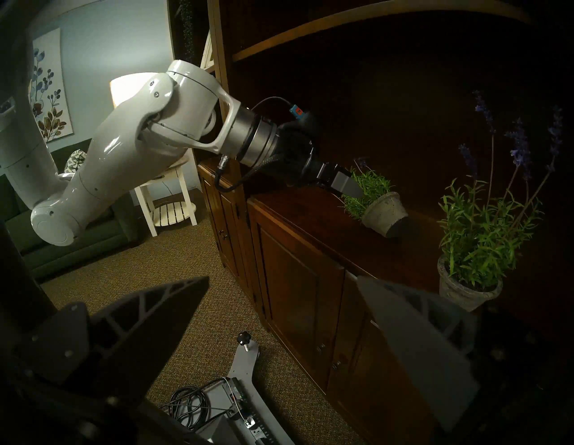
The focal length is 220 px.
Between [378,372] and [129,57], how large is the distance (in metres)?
3.100

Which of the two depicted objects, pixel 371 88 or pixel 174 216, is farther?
pixel 174 216

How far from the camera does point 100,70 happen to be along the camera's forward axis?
176.7cm

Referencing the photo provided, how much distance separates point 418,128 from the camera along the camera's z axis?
471 mm

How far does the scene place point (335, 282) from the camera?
1.438 ft

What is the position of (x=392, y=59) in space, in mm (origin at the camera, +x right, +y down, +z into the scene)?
(256, -380, 448)

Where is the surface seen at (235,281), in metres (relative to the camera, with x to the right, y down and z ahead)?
(-0.314, 0.398, 1.410)

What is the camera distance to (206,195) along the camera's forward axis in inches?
46.84

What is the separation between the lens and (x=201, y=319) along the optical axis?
117.6 centimetres

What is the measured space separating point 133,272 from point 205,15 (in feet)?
5.512

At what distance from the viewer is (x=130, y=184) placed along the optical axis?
0.309 meters

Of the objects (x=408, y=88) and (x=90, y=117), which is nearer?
(x=408, y=88)

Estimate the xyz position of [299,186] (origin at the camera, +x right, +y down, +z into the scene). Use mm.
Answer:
(25, -55, 344)

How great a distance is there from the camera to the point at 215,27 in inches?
19.04

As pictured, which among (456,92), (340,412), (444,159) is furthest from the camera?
(340,412)

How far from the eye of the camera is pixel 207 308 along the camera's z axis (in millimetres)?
1238

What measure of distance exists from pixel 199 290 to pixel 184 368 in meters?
1.157

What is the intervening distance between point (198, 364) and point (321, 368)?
636mm

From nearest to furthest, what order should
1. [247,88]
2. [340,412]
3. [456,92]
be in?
[456,92] → [247,88] → [340,412]

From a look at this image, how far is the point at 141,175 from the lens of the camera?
0.304 meters

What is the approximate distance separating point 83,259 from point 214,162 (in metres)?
1.533

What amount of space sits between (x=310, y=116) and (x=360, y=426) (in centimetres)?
88.2

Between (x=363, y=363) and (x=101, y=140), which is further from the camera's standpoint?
(x=363, y=363)
